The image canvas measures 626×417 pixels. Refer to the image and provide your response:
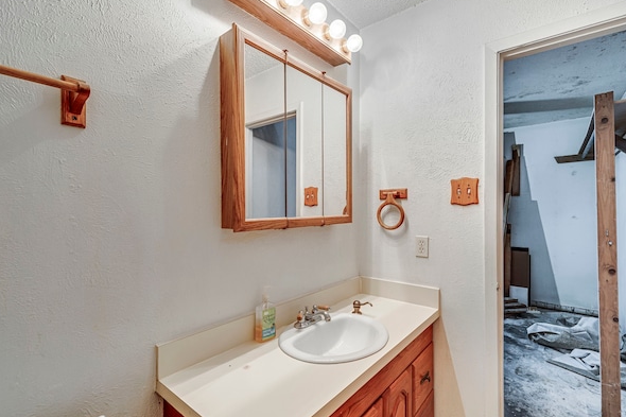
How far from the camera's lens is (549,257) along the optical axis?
3808 mm

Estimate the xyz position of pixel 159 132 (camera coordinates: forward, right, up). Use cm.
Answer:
(92, -47, 23)

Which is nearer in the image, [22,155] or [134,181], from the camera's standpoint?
[22,155]

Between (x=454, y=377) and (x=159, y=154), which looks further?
(x=454, y=377)

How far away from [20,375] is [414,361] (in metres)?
1.31

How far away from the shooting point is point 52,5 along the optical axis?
731mm

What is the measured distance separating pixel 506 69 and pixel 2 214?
2972 mm

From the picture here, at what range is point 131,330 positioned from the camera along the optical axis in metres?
0.85

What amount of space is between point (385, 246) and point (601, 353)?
57.3 inches

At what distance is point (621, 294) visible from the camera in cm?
262

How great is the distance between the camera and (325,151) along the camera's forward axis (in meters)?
1.49

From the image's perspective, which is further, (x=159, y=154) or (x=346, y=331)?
(x=346, y=331)

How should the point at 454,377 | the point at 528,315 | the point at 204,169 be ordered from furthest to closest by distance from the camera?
the point at 528,315 > the point at 454,377 > the point at 204,169

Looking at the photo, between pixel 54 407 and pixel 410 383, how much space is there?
3.90ft

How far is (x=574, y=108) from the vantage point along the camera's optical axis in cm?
327

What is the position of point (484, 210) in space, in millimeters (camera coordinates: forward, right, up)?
(1394, 791, -10)

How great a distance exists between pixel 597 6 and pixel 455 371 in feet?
5.42

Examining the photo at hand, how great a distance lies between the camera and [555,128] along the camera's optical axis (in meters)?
3.76

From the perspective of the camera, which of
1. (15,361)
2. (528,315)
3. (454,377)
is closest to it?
(15,361)

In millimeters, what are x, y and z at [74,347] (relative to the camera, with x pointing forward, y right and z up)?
(758, -600, -350)

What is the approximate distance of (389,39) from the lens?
1.69 metres

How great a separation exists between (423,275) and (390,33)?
4.37 ft

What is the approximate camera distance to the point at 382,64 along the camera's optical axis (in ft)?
5.60
